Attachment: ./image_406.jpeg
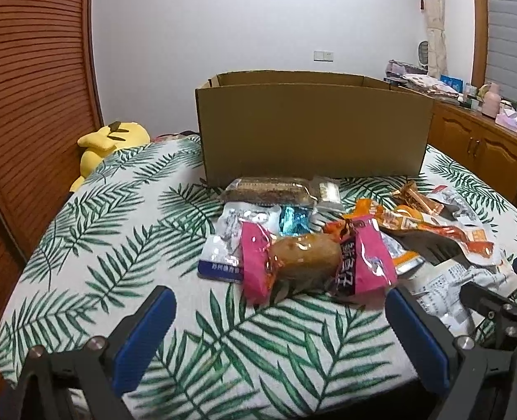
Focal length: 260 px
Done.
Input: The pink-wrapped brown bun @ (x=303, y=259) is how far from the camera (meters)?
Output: 0.169 m
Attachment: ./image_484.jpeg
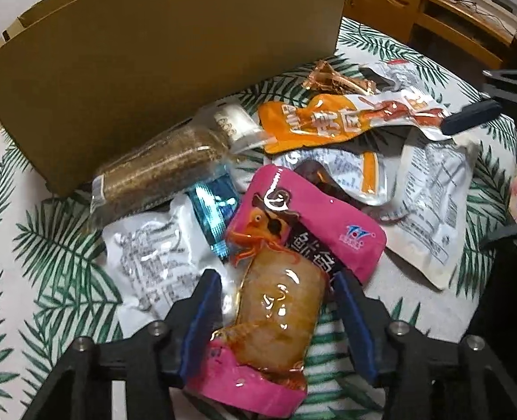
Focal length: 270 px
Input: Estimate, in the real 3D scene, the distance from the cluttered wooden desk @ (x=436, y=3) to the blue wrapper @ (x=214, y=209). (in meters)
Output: 1.359 m
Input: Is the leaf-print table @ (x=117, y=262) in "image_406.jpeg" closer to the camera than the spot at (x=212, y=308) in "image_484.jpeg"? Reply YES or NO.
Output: NO
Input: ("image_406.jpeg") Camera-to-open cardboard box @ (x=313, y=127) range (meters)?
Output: 0.274 m
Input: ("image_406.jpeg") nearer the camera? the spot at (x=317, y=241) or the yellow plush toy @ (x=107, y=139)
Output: the spot at (x=317, y=241)
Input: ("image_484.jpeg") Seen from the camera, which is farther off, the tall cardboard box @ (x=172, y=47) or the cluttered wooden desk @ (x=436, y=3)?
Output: the cluttered wooden desk
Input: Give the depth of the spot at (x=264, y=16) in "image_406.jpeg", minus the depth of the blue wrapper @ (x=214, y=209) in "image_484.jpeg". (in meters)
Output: 1.423 m
